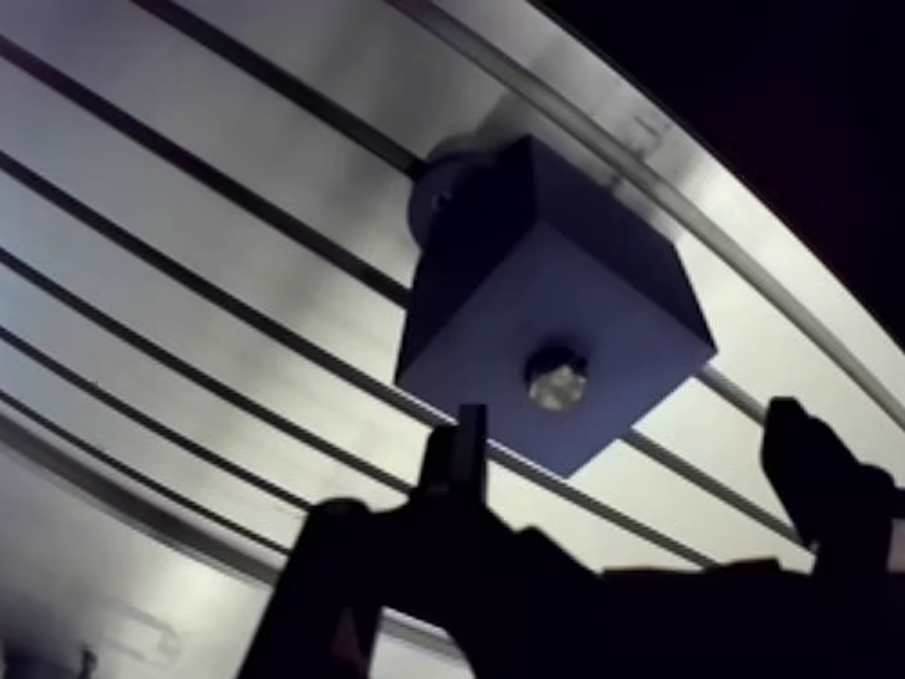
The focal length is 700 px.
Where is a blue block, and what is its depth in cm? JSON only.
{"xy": [548, 271], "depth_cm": 19.6}
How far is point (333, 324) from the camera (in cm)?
29.2
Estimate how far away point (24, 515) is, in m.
0.37
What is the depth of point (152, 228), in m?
0.26
